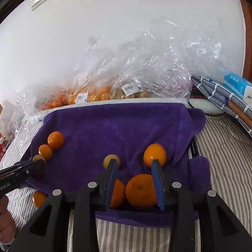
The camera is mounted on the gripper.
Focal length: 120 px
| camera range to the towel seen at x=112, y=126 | 24.7 centimeters |
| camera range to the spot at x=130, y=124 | 23.9 centimeters |
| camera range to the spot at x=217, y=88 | 19.6 centimeters |
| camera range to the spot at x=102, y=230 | 10.6 centimeters |
